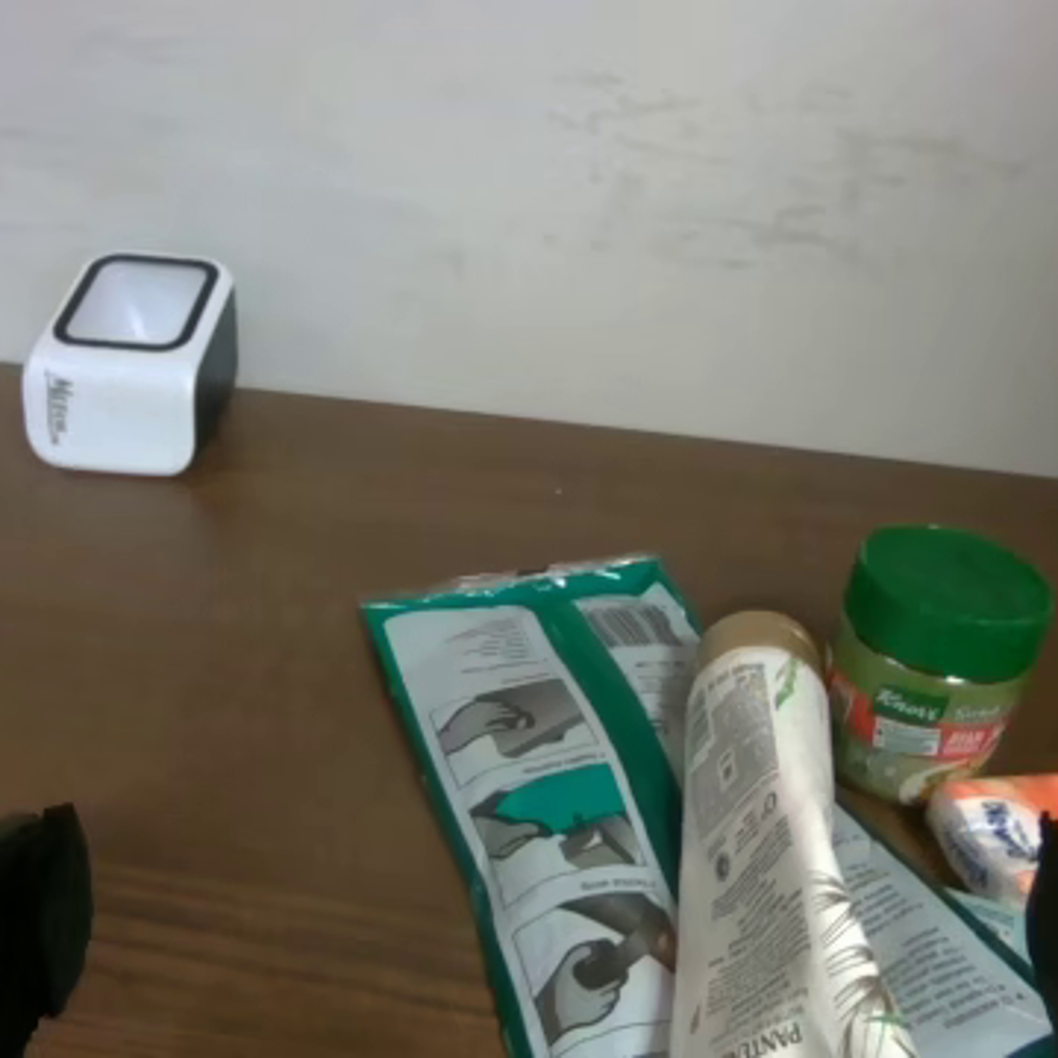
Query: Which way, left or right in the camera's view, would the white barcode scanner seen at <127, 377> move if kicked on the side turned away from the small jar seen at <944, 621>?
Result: right
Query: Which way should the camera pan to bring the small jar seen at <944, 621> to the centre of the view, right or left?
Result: right
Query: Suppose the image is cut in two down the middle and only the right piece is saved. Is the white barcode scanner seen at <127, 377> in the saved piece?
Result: no
